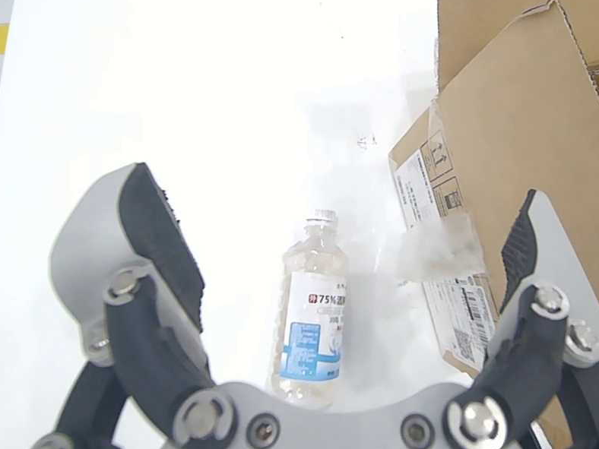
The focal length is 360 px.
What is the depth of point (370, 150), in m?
0.451
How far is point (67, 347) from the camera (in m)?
0.350
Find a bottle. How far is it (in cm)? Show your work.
Pixel: (315, 265)
Edge pixels: (280, 305), (344, 311)
Apparent size = √((344 - 280)² + (311 - 305)²) = 64 px
Actual size ≈ 6.2 cm
Depth = focal length · actual size / apparent size = 360 · 6.2 / 64 = 34.9 cm
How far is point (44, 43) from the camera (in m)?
0.414
